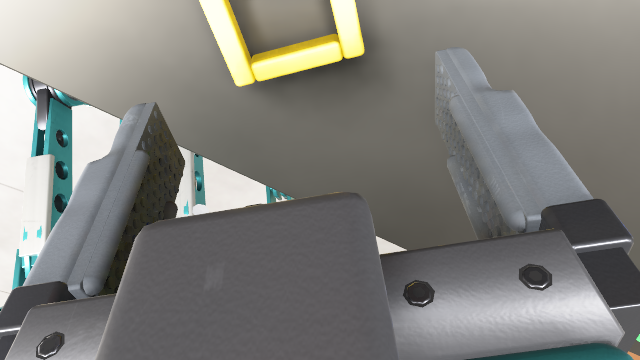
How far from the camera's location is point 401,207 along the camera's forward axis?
0.255 meters

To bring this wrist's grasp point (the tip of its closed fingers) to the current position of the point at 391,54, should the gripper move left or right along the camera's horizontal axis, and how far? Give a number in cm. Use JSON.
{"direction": "right", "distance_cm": 3.8}

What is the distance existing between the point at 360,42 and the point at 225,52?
0.054 m

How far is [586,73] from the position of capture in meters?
0.202

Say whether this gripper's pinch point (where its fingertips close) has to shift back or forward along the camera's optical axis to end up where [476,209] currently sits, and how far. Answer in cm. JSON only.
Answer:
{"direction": "back", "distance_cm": 3.5}

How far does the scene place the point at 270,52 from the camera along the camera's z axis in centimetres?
18.3

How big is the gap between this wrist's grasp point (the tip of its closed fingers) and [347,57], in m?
0.039

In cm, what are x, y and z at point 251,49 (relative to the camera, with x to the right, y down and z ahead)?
(-2.9, -5.5, 18.6)

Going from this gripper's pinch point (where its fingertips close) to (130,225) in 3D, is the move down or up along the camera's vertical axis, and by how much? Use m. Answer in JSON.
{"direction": "down", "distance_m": 0.037}

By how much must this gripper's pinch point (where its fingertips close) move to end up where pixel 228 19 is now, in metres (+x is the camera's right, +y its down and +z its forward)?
(-0.028, -0.036, 0.011)

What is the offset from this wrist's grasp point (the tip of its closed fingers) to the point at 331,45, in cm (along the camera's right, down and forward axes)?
(1.2, -2.9, 2.0)

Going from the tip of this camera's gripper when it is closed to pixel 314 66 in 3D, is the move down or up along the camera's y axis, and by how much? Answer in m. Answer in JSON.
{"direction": "up", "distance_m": 0.022}

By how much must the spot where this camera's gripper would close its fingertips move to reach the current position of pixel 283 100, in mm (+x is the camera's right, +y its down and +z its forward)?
(-10, -12, 47)

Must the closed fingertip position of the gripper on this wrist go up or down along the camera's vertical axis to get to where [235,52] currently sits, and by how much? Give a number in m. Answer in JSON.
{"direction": "up", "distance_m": 0.026}

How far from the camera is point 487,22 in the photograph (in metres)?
0.183

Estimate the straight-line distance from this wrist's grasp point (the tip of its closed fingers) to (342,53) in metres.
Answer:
0.040

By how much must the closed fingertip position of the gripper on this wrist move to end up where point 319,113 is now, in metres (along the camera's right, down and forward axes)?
(0.007, -0.007, 0.053)

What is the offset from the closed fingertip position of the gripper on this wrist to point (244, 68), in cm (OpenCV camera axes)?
(-2.4, -2.1, 2.4)
